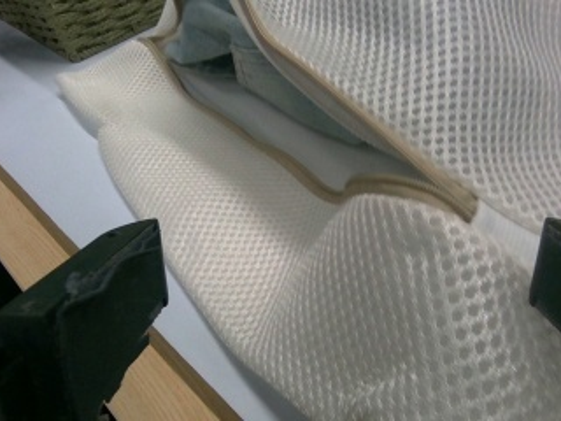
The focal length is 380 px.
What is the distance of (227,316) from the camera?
166 millimetres

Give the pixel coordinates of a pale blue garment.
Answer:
(232, 53)

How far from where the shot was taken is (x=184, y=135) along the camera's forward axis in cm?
24.5

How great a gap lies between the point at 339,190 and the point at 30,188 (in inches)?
7.61

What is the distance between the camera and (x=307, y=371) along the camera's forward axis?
0.133m

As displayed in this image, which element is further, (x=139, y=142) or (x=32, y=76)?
(x=32, y=76)

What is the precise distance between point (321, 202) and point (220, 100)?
0.122 metres

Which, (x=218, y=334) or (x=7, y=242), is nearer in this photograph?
(x=218, y=334)

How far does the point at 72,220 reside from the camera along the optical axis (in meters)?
0.229

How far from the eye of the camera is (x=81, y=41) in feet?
1.132

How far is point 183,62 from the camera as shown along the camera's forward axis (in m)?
0.280

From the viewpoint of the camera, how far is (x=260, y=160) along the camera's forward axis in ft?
0.729

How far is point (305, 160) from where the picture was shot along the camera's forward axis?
0.218m

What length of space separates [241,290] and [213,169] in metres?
0.080

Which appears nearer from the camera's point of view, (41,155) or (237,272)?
(237,272)

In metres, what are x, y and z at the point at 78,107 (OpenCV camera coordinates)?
(-0.145, -0.074, 0.287)

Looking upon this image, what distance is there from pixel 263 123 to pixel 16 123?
193mm

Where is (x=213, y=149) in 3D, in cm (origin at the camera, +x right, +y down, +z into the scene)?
(-4.0, -3.6, 23.2)
